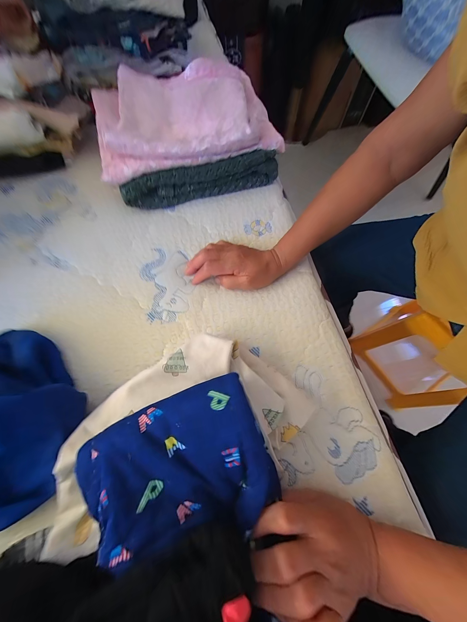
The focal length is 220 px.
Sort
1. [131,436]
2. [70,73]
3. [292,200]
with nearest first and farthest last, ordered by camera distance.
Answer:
1. [131,436]
2. [70,73]
3. [292,200]

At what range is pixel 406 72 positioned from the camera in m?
0.944

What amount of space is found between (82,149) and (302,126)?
1.245 m

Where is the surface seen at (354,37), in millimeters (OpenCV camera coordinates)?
(451, -1023, 834)

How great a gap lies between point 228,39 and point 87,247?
142.3cm

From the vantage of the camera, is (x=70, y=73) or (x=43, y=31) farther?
(x=70, y=73)

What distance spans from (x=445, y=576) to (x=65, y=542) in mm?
362

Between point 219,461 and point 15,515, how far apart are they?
23.9 centimetres

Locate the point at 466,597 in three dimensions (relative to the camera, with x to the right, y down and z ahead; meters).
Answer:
(0.188, 0.231, 0.179)

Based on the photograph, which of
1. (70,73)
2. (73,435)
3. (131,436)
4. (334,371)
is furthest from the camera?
(70,73)

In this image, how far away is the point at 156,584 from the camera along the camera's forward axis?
0.169 metres

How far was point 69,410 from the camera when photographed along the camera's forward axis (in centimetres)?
25.3

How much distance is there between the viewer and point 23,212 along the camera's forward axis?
0.426m

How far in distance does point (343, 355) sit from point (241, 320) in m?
0.156

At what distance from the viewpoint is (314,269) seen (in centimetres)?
38.5

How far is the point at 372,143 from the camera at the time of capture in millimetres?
293

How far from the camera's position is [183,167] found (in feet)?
1.245

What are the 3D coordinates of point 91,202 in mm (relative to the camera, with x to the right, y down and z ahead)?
(-271, -208, 425)

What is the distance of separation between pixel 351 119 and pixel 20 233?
1.642m

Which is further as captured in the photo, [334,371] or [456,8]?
[456,8]

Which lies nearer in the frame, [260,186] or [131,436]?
[131,436]

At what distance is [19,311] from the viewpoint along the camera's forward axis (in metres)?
0.352

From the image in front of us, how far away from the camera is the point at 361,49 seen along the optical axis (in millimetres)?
859
